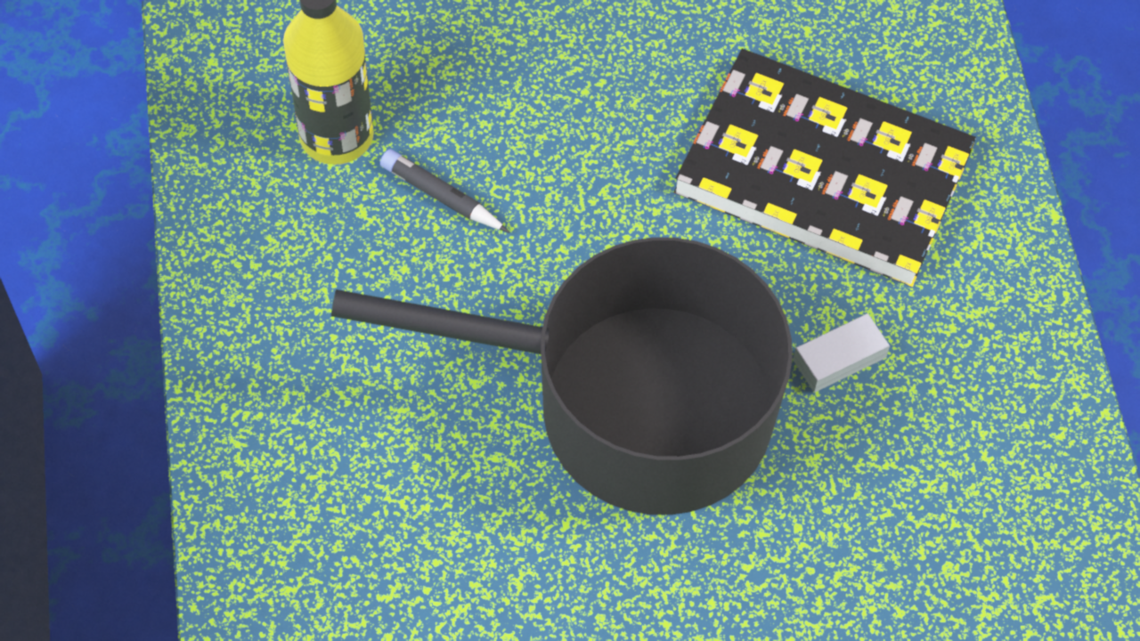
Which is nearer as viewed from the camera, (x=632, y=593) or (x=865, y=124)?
(x=632, y=593)

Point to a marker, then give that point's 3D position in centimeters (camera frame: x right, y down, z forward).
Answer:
(438,189), at (-11.5, -11.5, 191.0)

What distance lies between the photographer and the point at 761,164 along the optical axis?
191.9 cm

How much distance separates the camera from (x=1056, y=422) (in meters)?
1.832

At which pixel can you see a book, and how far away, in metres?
(825, 166), 1.920 metres

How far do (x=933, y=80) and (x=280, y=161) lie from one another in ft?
1.963

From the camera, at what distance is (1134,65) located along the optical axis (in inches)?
114.08

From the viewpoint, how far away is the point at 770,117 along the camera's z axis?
6.375 feet

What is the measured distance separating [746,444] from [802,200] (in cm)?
28.5

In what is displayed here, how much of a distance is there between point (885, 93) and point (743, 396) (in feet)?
1.121

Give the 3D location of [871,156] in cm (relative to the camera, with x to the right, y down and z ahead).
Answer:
(26.6, -14.5, 192.6)

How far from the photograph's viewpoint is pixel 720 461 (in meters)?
1.709

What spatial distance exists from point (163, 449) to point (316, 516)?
2.864ft

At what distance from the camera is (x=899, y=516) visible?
1789 millimetres

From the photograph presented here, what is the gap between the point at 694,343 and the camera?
6.092 feet

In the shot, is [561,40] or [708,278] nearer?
[708,278]

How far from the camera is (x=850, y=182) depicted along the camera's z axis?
6.274 feet

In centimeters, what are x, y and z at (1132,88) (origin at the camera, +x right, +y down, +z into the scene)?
(74.3, -30.6, 288.0)

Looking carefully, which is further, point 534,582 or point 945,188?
point 945,188
